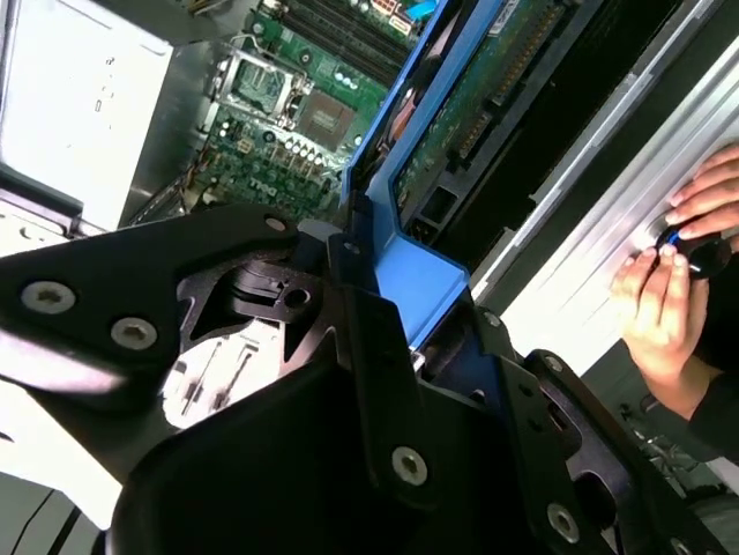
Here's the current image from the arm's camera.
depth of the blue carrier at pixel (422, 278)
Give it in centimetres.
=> 12.9 cm
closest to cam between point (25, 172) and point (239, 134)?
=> point (25, 172)
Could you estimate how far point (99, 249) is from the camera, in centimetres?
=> 7.7 cm
